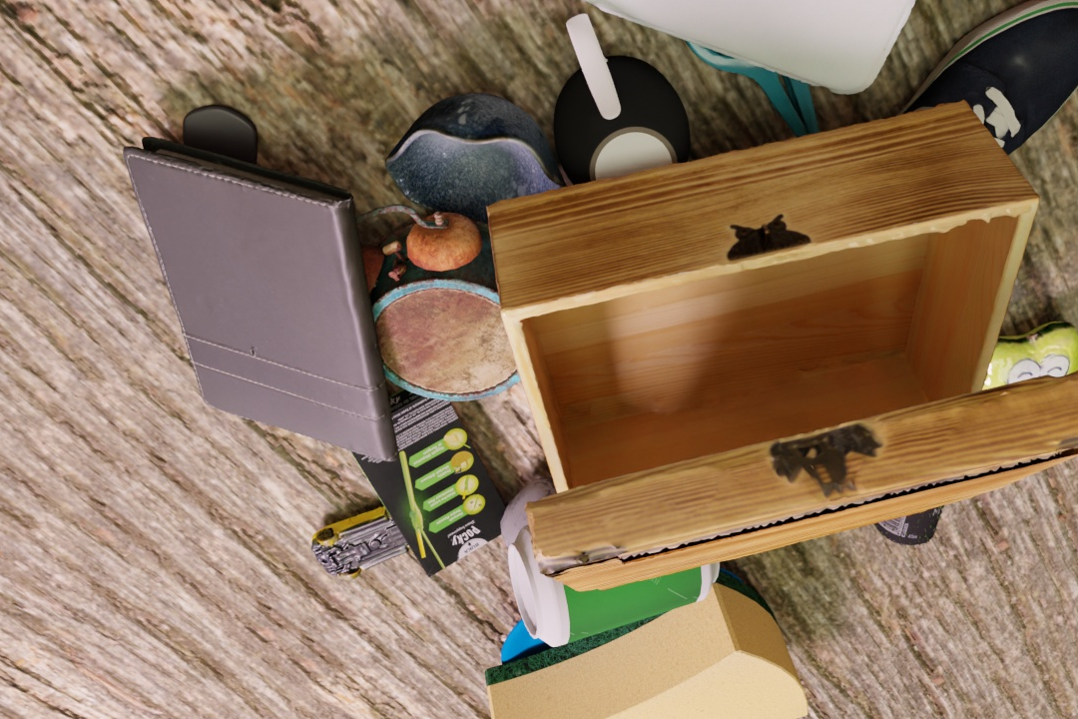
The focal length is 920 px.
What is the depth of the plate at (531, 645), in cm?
81.3
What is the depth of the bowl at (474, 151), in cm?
57.2
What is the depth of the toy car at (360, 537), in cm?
75.3
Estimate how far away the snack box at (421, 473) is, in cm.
71.4
